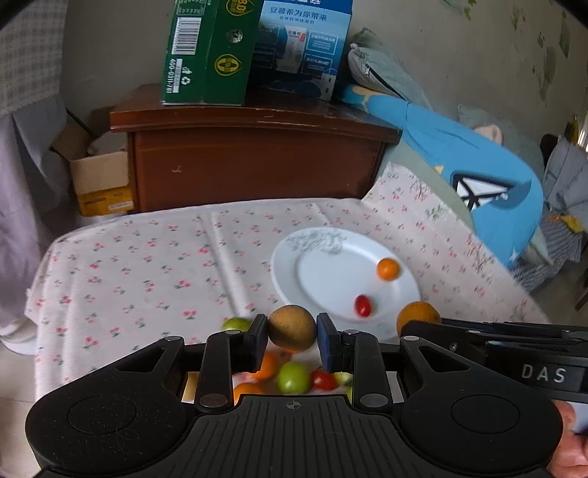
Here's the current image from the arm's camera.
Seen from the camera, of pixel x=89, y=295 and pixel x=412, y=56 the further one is pixel x=412, y=56.
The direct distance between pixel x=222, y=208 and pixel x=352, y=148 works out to 25.3 cm.
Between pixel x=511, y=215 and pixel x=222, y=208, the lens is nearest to pixel x=511, y=215.
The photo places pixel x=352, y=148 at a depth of 46.2 cm.
